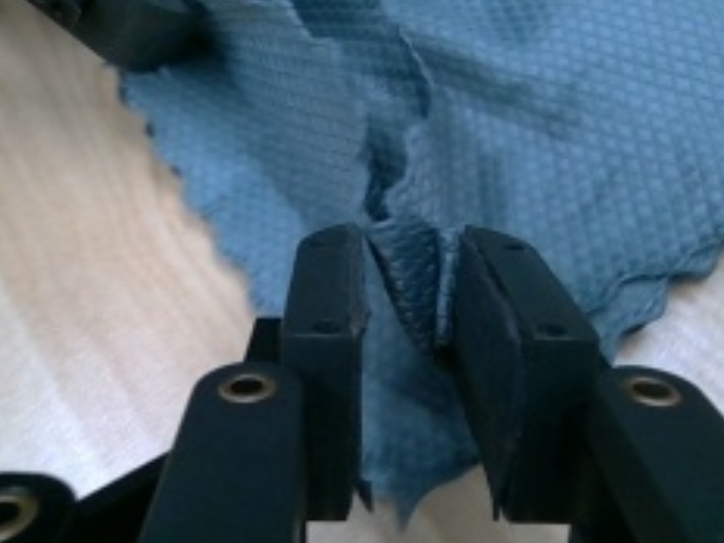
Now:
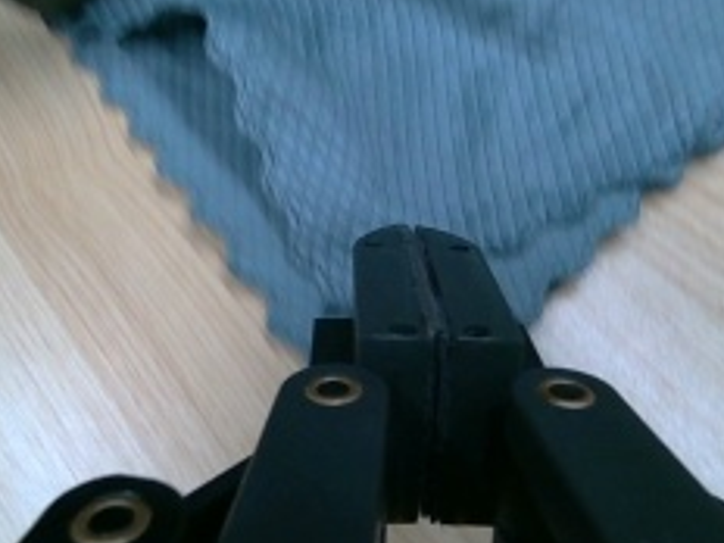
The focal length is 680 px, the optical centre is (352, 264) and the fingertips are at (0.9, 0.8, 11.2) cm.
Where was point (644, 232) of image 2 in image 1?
[673, 325]
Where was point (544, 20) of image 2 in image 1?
[564, 96]
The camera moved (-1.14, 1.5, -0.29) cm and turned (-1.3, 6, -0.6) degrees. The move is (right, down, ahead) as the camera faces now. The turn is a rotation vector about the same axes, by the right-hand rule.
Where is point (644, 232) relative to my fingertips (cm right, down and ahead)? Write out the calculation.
Match in image 1: (673, 325)
Lens distortion: small
Without the rotation = (673, 325) rotated by (1.3, -6, 0.6) degrees = (589, 310)
Shift in y = 310 − 232 = 78 px
Pixels from centre = 310 − 264 = 46 px
Depth = (focal length × move down − pixels from centre × move ahead) ÷ shift = (680 × 1.5 − 46 × (-0.29)) ÷ 78 = (1020 − (-13.34)) ÷ 78 = 1033.34 ÷ 78 = 13.2 cm
Right of the camera = (x − centre x) × depth ÷ focal length = (644 − 352) × 13.2 ÷ 680 = 5.7 cm
Down from the camera = (y − centre y) × depth ÷ focal length = (232 − 264) × 13.2 ÷ 680 = -0.6 cm
Offset = (right, down, depth) − fingertips = (5.7, -0.6, 13.2) − (0.9, 0.8, 11.2) = (4.8, -1.4, 2.0) cm
If I closed now, would that point be between the fingertips? no
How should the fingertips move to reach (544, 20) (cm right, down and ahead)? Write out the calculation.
Match in image 1: (564, 96)
Lens distortion: small
Without the rotation = (564, 96) rotated by (1.3, -6, 0.6) degrees = (491, 86)
Shift in y = 86 − 20 = 66 px
Pixels from centre = 86 − 264 = -178 px
Depth = (focal length × move down − pixels from centre × move ahead) ÷ shift = (680 × 1.5 − (-178) × (-0.29)) ÷ 66 = (1020 − 51.62) ÷ 66 = 968.38 ÷ 66 = 14.7 cm
Right of the camera = (x − centre x) × depth ÷ focal length = (544 − 352) × 14.7 ÷ 680 = 4.2 cm
Down from the camera = (y − centre y) × depth ÷ focal length = (20 − 264) × 14.7 ÷ 680 = -5.3 cm
Offset = (right, down, depth) − fingertips = (4.2, -5.3, 14.7) − (0.9, 0.8, 11.2) = (3.3, -6.1, 3.5) cm
If I closed now, would that point be between the fingertips? no
